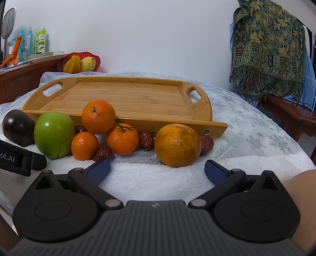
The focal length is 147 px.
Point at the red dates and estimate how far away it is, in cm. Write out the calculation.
Pixel: (146, 139)
Opposite edges: (145, 130), (147, 150)
Span in the image = sqrt((147 - 145)**2 + (150 - 130)**2) = 20 px
Actual span ~ 2.6 cm
Depth = focal length * actual span / span in the image = 147 * 2.6 / 20 = 19.1 cm
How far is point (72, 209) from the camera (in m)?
0.046
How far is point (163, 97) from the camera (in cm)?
32.6
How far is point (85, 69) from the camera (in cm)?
56.0
